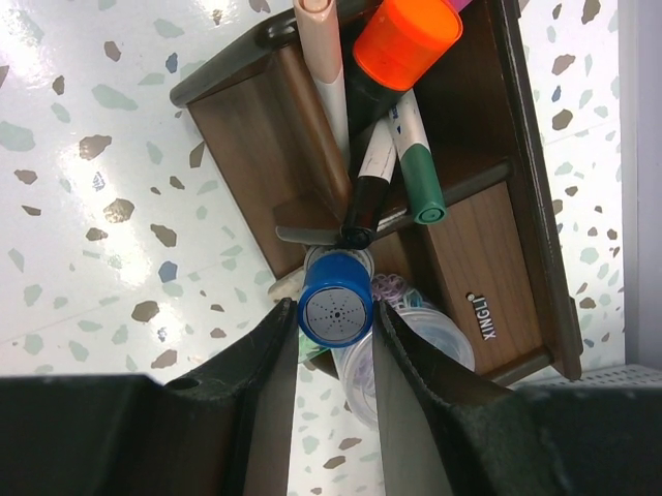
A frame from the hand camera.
- How much distance separates the camera from the organizer @ x=259, y=124 in centimeters? Digits only.
= 21.6
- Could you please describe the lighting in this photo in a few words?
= Bright, with glare at upper left
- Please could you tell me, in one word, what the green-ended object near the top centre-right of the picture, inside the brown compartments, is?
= Marker
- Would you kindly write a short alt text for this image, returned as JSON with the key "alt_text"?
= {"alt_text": "A black gripper above a brown organizer and a clear round container on a speckled surface"}
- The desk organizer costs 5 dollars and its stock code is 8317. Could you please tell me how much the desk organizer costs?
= The desk organizer costs 5 dollars.
